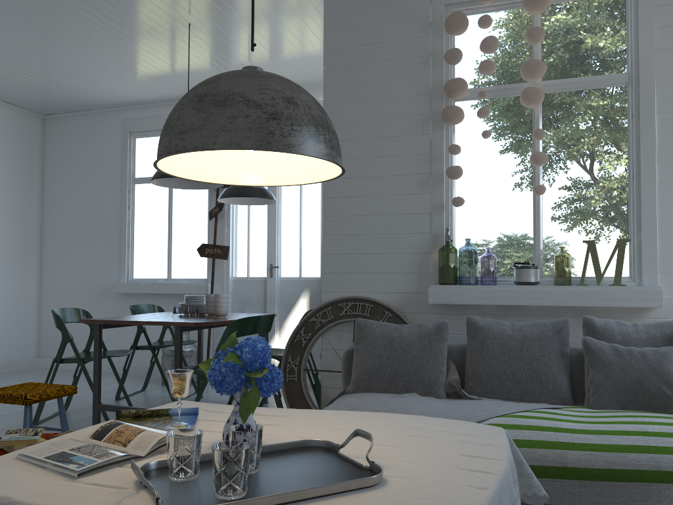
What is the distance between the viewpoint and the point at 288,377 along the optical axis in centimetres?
448

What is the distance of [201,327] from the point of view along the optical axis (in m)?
4.82

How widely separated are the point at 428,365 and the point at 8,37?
5.31 metres

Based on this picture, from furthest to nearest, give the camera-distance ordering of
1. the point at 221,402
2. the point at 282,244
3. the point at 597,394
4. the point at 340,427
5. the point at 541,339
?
the point at 282,244
the point at 221,402
the point at 541,339
the point at 597,394
the point at 340,427

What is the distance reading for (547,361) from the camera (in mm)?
3484

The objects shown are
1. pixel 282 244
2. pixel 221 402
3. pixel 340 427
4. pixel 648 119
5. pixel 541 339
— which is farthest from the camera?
pixel 282 244

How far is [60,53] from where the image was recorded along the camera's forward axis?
6233 mm

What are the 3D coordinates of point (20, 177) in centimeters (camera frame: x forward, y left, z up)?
(818, 443, 120)

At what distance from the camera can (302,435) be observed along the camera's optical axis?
198 centimetres

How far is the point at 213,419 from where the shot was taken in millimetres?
2220

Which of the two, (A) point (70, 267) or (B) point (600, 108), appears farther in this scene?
(A) point (70, 267)

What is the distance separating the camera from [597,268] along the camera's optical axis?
3.86 meters

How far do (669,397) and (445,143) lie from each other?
2.23 m

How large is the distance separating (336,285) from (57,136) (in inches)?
236

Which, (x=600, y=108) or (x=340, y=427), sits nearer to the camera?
(x=340, y=427)

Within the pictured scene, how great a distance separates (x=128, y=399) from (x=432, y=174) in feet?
11.8

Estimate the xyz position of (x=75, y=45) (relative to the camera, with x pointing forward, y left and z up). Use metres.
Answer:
(6.00, 2.69, 2.25)

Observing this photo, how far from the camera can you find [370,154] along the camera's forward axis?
448 centimetres

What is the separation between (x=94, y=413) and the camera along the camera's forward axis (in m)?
4.74

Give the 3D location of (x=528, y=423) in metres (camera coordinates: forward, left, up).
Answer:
(2.92, -0.96, -0.80)

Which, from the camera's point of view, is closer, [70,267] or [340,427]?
[340,427]

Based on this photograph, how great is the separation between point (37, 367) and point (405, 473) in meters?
8.21

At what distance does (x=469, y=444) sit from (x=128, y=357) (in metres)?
4.92
